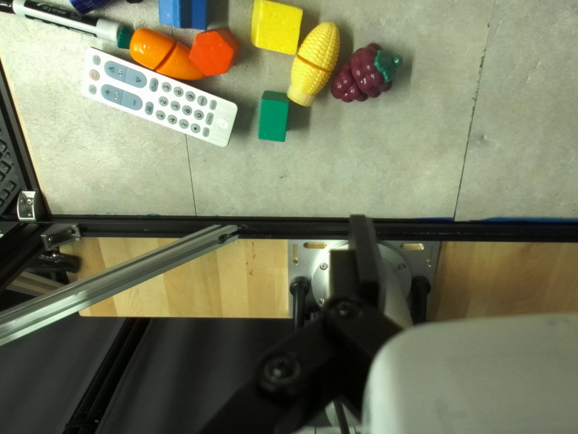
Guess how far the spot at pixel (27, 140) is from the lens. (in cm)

48.2 cm

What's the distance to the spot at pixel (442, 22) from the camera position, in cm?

40.3 cm

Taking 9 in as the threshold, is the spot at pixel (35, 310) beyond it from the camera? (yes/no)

Yes

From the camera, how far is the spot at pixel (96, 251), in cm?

54.8 cm

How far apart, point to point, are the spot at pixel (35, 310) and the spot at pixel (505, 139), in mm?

478 mm

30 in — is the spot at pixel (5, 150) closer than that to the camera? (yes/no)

Yes

